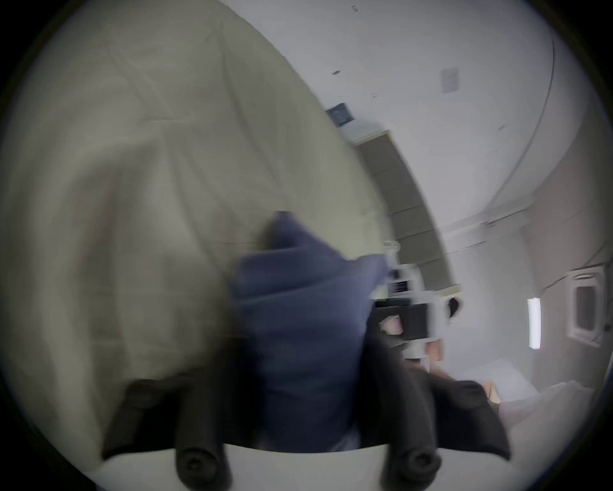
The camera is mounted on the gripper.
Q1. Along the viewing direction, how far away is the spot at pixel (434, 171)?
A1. ~139.5 cm

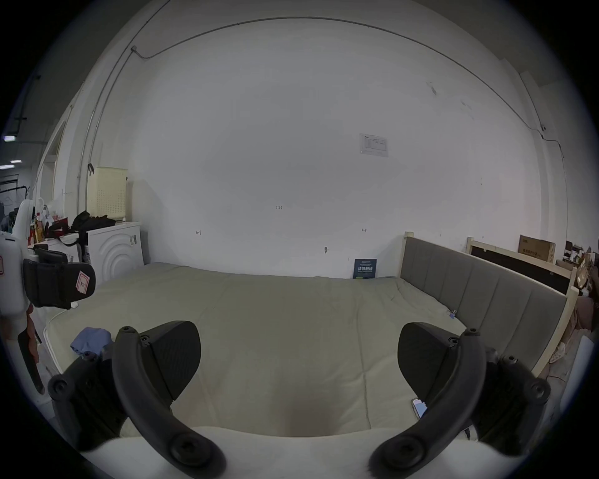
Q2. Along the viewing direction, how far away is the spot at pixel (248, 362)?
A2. ~44.6 cm

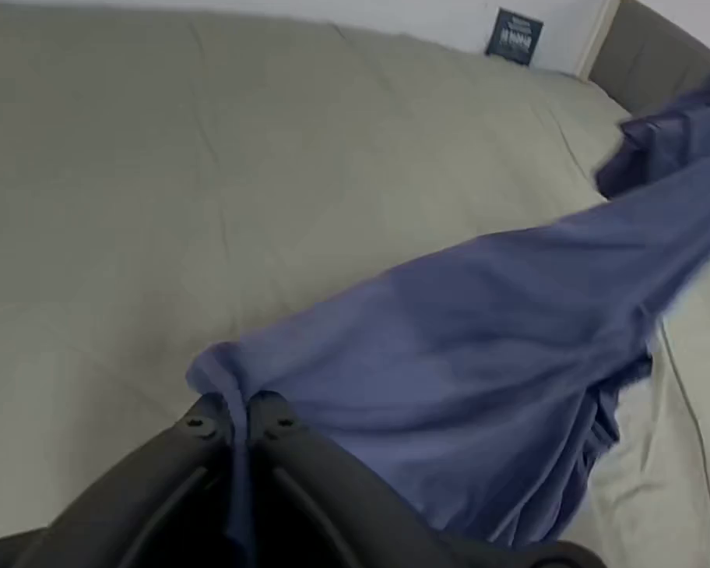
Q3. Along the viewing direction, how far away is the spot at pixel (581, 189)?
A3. ~70.7 cm

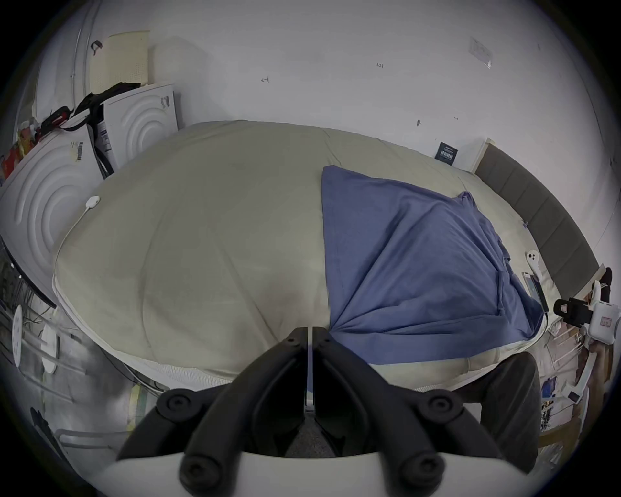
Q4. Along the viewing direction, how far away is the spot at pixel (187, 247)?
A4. ~25.8 cm

